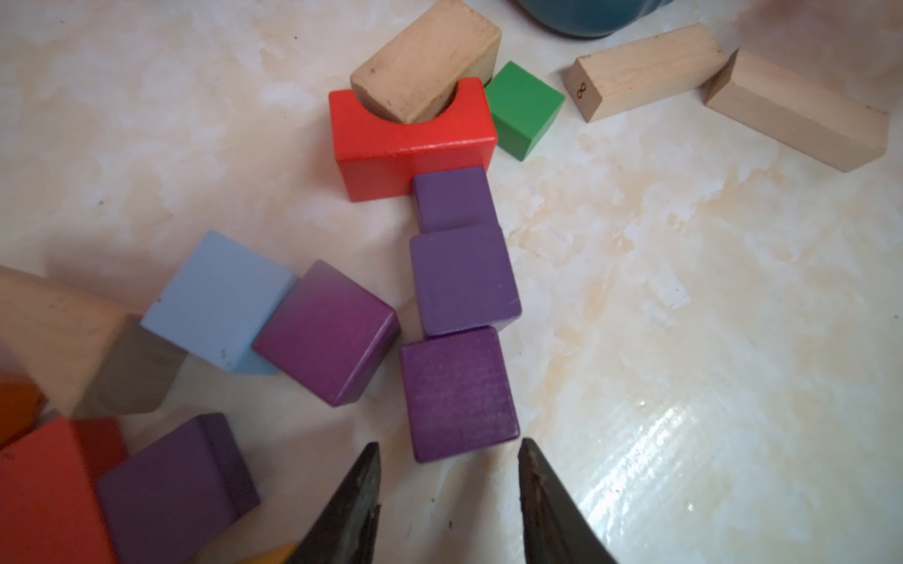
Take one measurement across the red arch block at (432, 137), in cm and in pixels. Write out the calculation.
True size ~ 5.7 cm
Edges: (334, 147), (495, 131)
Size in the image = sqrt((495 - 334)**2 + (147 - 131)**2) = 162 px
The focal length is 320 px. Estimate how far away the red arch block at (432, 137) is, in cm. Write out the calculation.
Depth = focal length * true size / size in the image = 320 * 5.7 / 162 = 11.3 cm
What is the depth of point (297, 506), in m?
0.101
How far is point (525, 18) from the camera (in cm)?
17.1
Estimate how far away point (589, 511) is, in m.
0.107
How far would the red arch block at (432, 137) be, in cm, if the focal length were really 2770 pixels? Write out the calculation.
Depth = focal length * true size / size in the image = 2770 * 5.7 / 162 = 97.5 cm
